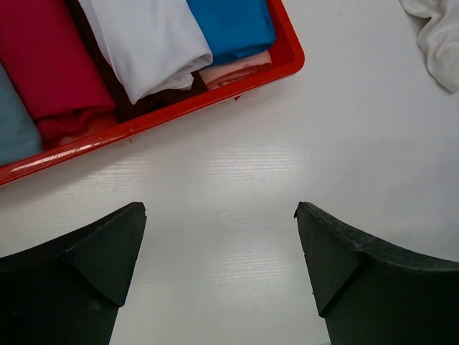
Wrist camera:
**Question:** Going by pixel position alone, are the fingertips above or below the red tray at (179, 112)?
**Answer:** Below.

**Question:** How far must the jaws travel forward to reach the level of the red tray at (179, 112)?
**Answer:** 14.5 centimetres.

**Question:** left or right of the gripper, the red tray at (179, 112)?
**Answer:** Left.

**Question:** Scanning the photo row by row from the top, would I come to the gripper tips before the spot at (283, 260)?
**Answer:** Yes.

